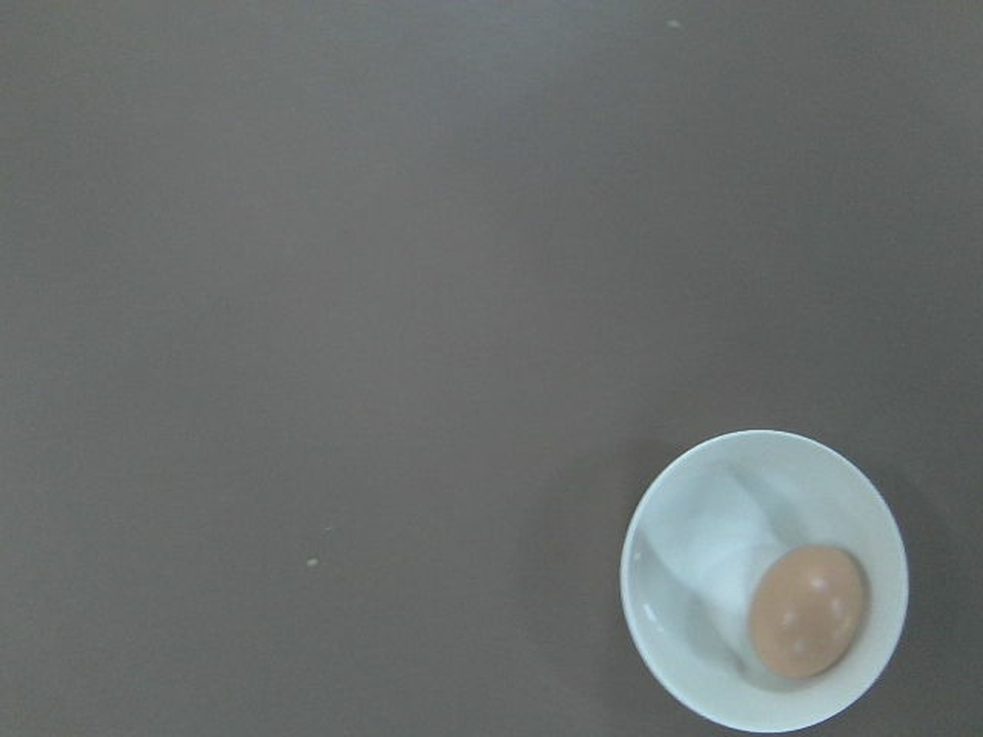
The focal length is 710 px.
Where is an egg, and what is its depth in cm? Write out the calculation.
Location: (810, 598)
Endpoints: (775, 672), (837, 549)
Size in pixels = √((837 - 775)² + (672 - 549)²) = 138 px
Real size ≈ 5.9 cm
Distance from the camera = focal length · real size / size in pixels = 710 · 5.9 / 138 = 30.4 cm
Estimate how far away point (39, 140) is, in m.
0.33
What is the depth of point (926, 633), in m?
0.32
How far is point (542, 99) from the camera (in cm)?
35.0
